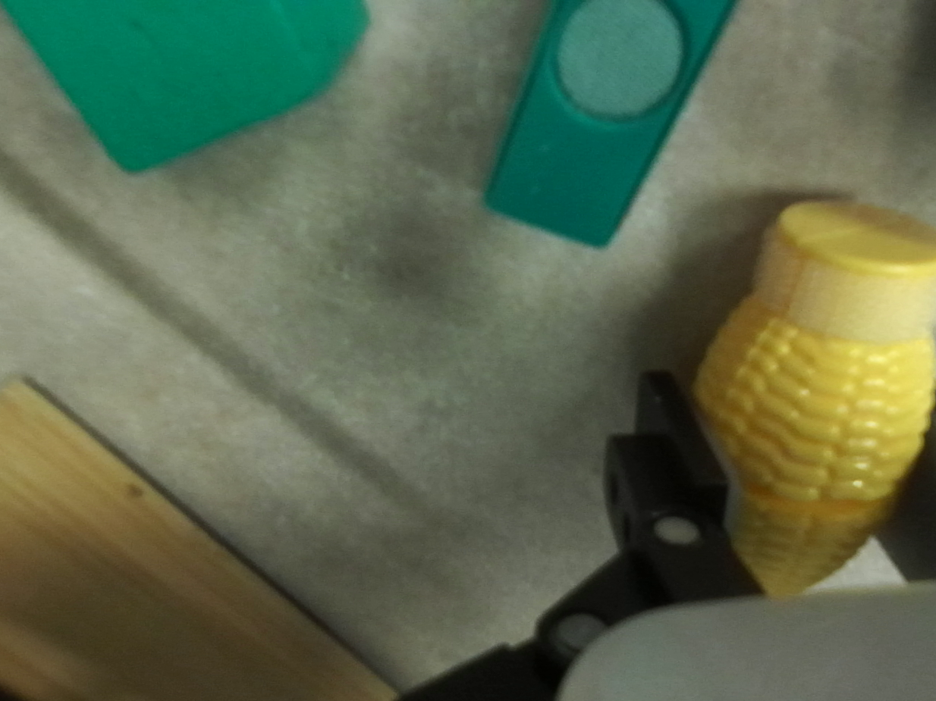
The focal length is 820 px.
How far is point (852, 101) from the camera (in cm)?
12.6
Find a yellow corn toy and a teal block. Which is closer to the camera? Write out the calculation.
Yellow corn toy: at (819, 367), depth ≈ 12.3 cm
Teal block: at (177, 69), depth ≈ 9.8 cm
Compare the depths: 9.8 < 12.3
Closer: teal block
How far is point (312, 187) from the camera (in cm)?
14.3
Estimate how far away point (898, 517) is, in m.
0.15
